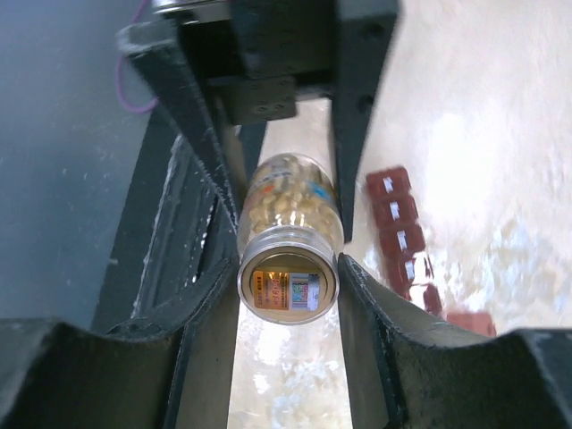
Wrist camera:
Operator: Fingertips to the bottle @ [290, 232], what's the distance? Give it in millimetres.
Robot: 19
